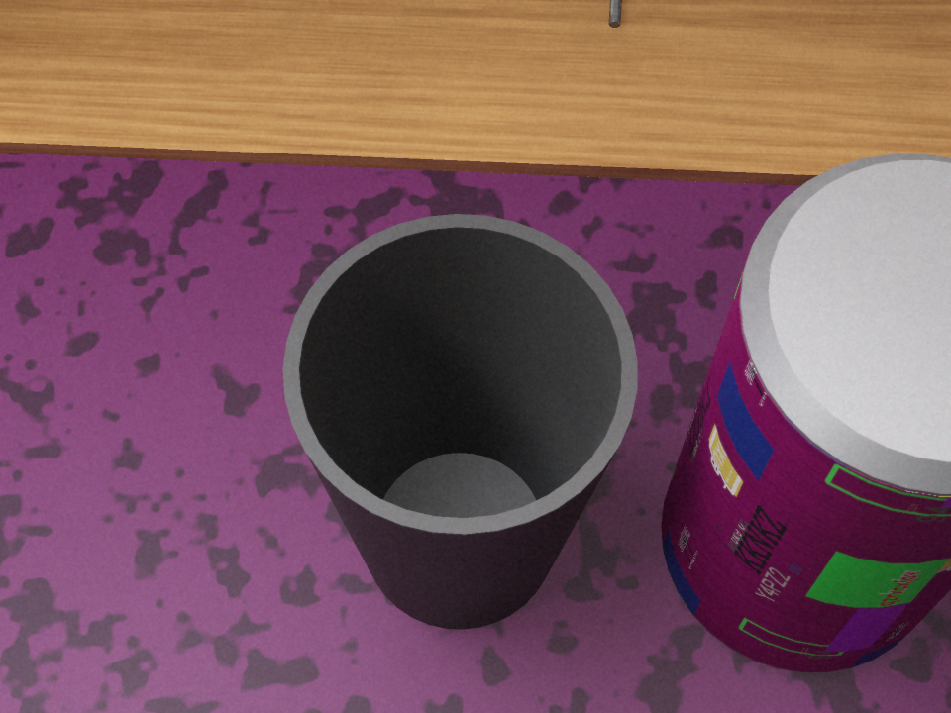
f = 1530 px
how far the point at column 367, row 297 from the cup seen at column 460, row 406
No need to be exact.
About 0.06 meters
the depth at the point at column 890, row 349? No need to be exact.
About 0.26 meters
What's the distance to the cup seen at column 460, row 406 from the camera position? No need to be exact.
About 0.36 meters
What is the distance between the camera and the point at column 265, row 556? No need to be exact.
About 0.37 meters
